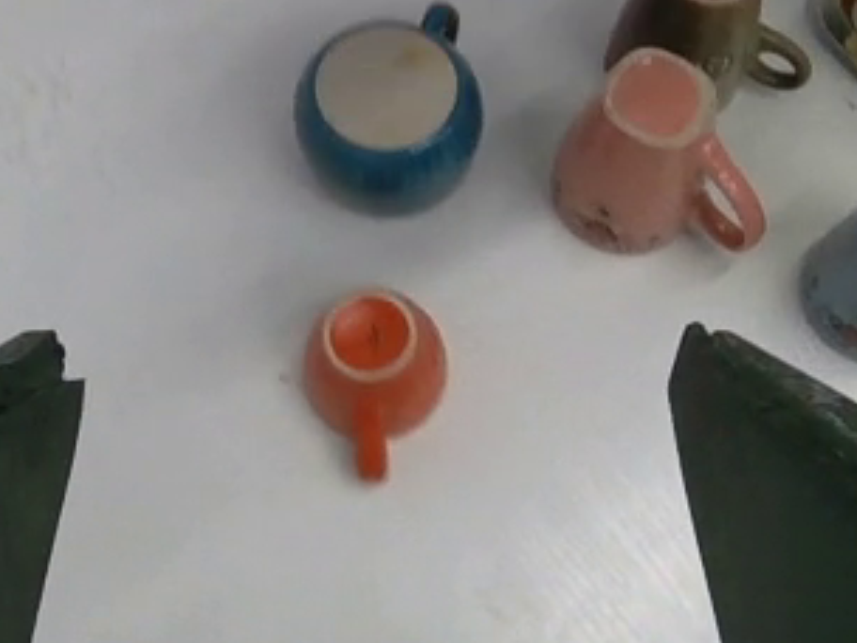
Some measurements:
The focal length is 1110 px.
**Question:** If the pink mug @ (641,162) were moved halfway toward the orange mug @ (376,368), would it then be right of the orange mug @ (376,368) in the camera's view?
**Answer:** yes

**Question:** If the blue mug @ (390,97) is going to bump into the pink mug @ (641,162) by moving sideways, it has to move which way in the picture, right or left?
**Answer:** right

